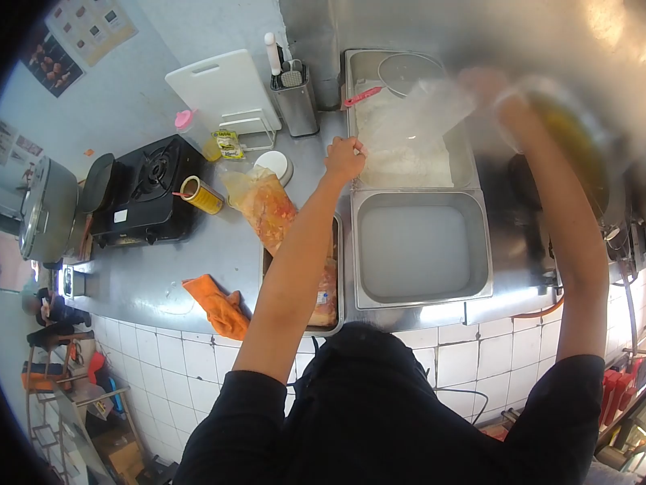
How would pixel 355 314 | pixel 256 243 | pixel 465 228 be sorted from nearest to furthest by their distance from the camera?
pixel 465 228 → pixel 256 243 → pixel 355 314

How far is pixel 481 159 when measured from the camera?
0.64 metres

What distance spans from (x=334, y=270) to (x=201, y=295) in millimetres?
398

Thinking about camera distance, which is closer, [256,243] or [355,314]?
[256,243]

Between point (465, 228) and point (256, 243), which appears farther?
point (256, 243)

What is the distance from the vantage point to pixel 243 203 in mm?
566

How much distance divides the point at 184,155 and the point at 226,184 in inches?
12.17

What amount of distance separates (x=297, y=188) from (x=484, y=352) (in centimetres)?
150.9

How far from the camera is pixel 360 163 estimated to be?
0.47 metres

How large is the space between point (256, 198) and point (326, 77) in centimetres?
40.8

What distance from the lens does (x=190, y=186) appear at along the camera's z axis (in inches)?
24.38

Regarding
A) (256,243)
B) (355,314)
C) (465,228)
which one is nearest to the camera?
(465,228)

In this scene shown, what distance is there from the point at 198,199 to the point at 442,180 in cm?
70.3

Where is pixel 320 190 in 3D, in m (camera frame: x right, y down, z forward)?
(-0.005, -0.085, 0.407)

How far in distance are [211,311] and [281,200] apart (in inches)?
14.35

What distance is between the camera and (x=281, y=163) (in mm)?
680

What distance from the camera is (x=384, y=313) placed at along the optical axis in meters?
1.03

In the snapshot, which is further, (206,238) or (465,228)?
(206,238)

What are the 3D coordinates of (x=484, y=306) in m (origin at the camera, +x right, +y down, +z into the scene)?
(0.450, 0.186, 0.575)

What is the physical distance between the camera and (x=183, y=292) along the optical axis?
2.304 ft

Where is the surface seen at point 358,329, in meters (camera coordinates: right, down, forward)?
(0.080, 0.206, 0.557)

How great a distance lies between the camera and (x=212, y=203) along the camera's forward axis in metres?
0.67

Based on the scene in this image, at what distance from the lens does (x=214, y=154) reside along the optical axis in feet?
2.45
